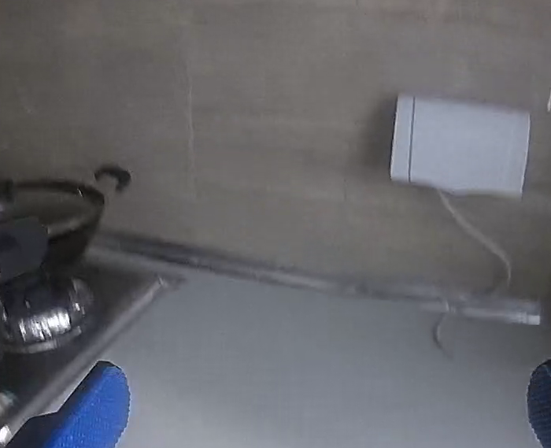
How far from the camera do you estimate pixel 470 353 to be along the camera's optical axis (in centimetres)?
62.8

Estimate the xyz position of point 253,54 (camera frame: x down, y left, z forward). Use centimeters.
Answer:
(-25.4, 3.7, 69.9)

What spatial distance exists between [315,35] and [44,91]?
1.824 ft

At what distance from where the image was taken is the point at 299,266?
2.666 feet

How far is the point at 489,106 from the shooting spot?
0.595 metres

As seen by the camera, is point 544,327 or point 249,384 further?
point 544,327

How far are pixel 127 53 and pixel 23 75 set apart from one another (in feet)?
0.929

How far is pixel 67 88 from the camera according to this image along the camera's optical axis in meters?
0.840

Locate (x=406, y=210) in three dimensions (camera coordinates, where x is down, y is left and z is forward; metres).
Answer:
(-0.020, -0.197, 0.711)

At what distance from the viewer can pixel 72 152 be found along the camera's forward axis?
89.2 cm

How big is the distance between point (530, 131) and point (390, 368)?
381 mm

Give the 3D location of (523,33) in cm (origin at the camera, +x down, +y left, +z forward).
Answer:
(-26.1, -32.9, 55.5)

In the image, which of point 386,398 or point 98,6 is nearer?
point 386,398

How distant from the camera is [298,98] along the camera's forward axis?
2.302 ft

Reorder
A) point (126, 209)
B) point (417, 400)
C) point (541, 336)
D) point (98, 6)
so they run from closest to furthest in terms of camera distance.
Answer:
point (417, 400), point (541, 336), point (98, 6), point (126, 209)

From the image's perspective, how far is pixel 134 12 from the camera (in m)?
0.736

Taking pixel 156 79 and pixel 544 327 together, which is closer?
pixel 544 327

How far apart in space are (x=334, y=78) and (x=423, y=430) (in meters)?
0.487

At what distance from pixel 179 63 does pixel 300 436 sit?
0.581m

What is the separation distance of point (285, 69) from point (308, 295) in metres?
0.356

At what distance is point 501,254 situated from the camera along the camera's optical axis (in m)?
0.683

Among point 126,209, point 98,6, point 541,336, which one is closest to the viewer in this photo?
point 541,336

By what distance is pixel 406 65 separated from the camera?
0.630m
